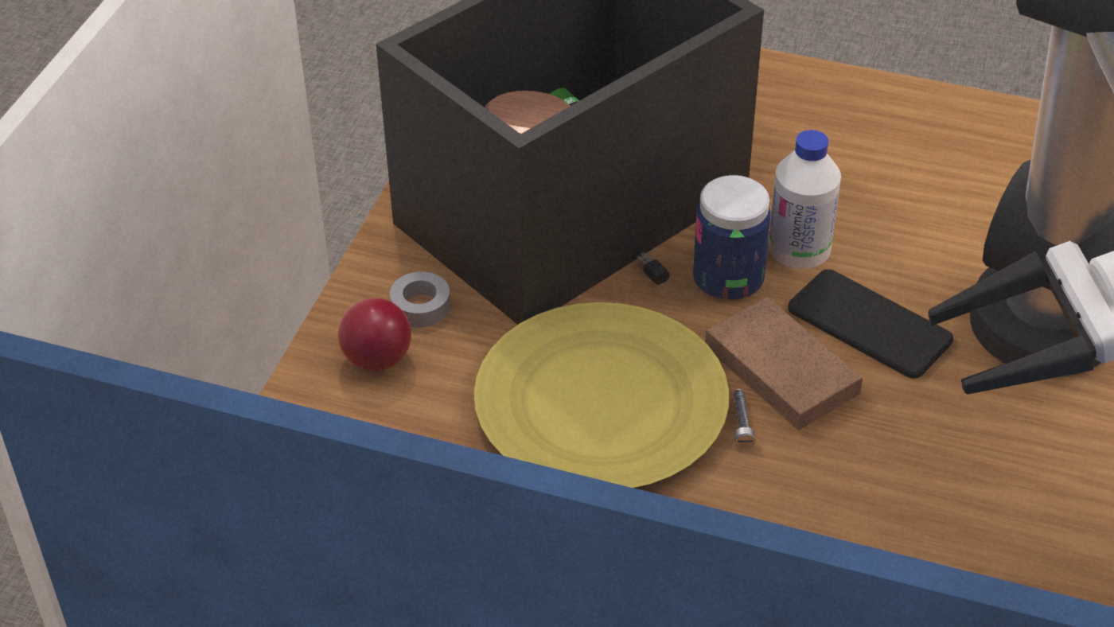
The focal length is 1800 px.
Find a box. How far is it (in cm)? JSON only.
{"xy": [783, 363], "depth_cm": 162.1}
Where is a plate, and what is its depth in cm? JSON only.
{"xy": [602, 393], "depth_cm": 162.2}
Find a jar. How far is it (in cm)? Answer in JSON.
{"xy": [731, 237], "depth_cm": 164.8}
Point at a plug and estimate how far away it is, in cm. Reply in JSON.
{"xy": [653, 268], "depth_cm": 172.3}
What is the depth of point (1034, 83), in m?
3.17
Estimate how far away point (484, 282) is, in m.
1.70
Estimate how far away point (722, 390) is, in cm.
160.9
